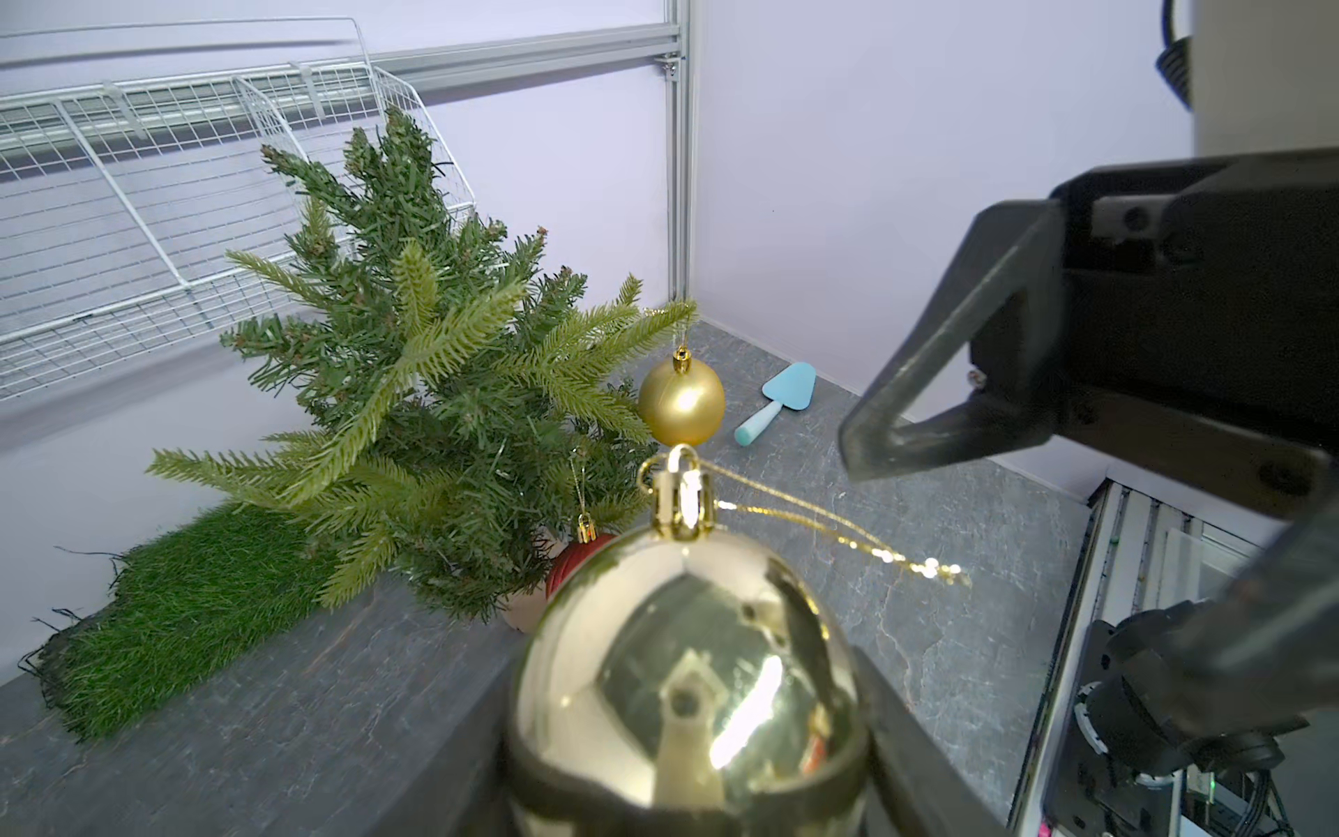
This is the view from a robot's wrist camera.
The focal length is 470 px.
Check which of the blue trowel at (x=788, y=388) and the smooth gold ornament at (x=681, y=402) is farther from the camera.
the blue trowel

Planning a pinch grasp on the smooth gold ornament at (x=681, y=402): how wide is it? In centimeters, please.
5.3 centimeters

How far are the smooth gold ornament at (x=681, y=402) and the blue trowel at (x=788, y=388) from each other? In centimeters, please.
45.7 centimeters

